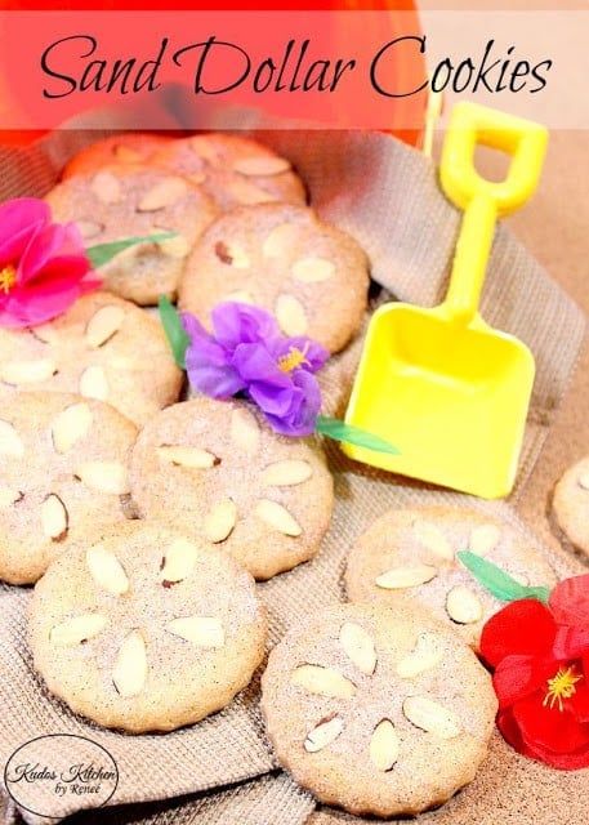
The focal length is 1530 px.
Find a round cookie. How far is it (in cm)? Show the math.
Position in the image: (147, 628)
Edge pixels: (28, 625), (263, 633)
Size in pixels = sqrt((263 - 28)^2 + (633 - 625)^2) = 235 px
Actual size: about 7.5 cm
Distance = focal length * actual size / size in pixels = 1530 * 7.5 / 235 = 48.8 cm
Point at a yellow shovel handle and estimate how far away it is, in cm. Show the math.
Position in the image: (483, 191)
Edge pixels: (460, 320), (499, 114)
Size in pixels = sqrt((499 - 460)^2 + (320 - 114)^2) = 210 px
Actual size: about 8.1 cm
Distance = focal length * actual size / size in pixels = 1530 * 8.1 / 210 = 59.0 cm
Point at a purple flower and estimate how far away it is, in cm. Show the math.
Position in the image: (257, 365)
Edge pixels: (182, 316), (320, 407)
Size in pixels = sqrt((320 - 182)^2 + (407 - 316)^2) = 165 px
Actual size: about 5.9 cm
Distance = focal length * actual size / size in pixels = 1530 * 5.9 / 165 = 54.7 cm
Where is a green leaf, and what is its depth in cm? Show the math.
Position in the image: (499, 580)
Edge pixels: (456, 556), (545, 603)
Size in pixels = sqrt((545 - 456)^2 + (603 - 556)^2) = 101 px
Actual size: about 3.4 cm
Distance = focal length * actual size / size in pixels = 1530 * 3.4 / 101 = 51.5 cm
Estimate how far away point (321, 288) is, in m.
0.59
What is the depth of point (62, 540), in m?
0.52
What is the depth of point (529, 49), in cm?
67.8
